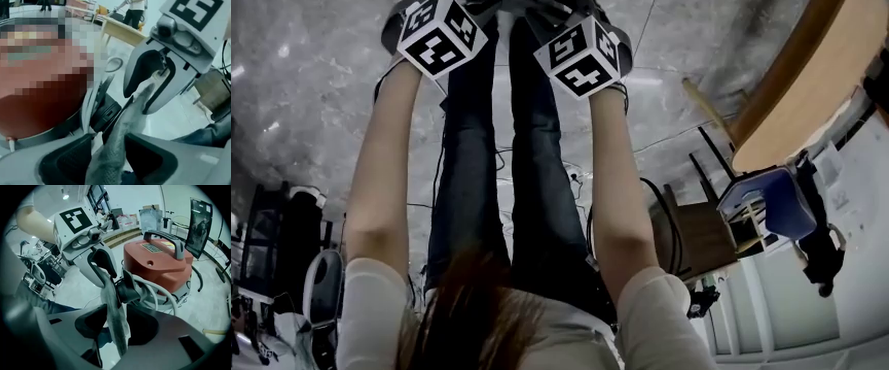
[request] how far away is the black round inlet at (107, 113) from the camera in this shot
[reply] roughly 0.117 metres
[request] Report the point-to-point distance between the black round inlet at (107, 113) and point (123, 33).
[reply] roughly 0.823 metres
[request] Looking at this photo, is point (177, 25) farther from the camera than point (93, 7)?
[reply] no
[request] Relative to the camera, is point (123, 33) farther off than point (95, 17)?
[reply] no
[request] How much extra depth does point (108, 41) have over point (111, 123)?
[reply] roughly 1.034 metres
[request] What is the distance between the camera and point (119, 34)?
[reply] roughly 0.728 metres
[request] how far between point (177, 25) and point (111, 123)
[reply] roughly 0.158 metres
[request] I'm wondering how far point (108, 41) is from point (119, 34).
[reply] roughly 0.488 metres
